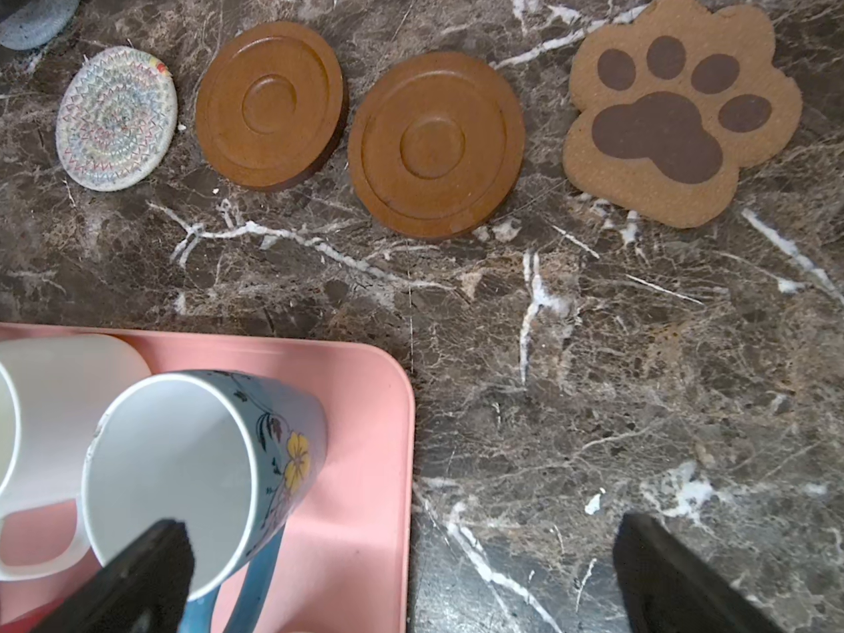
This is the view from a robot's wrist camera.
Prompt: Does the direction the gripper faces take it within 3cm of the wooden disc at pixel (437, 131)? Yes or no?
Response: No.

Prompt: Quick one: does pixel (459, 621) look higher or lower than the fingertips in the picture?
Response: Lower.

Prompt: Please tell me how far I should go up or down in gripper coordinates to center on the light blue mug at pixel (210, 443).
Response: 9.4cm down.

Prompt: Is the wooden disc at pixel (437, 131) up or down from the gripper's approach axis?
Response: Up.

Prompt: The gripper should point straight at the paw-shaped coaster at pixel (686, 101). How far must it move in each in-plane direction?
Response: 15.9cm right and 6.2cm up.

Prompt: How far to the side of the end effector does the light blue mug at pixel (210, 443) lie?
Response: 10.3cm left.

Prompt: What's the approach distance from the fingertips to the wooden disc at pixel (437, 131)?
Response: 22.6cm.

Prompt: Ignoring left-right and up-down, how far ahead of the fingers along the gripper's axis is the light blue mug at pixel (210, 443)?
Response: 12.1cm.

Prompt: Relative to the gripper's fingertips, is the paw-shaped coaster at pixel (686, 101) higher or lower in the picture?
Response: Higher.

